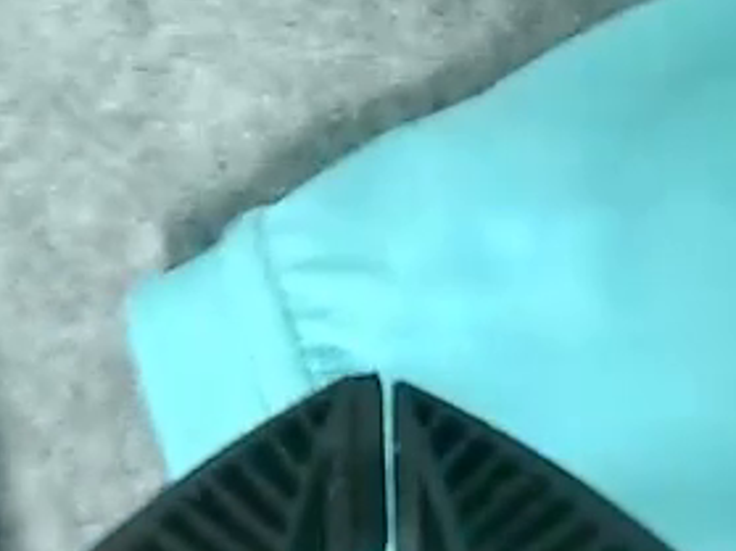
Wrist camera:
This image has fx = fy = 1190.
Check whether the distance from the camera to the surface at (697,75) exceeds 40 centimetres.
Options: No | Yes
Answer: No
Depth estimate for the surface at (552,367), please.
Options: 10.5 centimetres | 18.4 centimetres
Answer: 18.4 centimetres
distance from camera to the surface at (692,351)?
Options: 99.4 centimetres | 56.3 centimetres | 18.1 centimetres | 31.9 centimetres
Answer: 18.1 centimetres
Estimate the distance between the camera and the surface at (294,478).
Options: 11.7 centimetres | 25.4 centimetres
Answer: 11.7 centimetres
Estimate how far from the lens the surface at (93,54) is.
Options: 5.9 centimetres | 10.9 centimetres | 20.2 centimetres
Answer: 20.2 centimetres
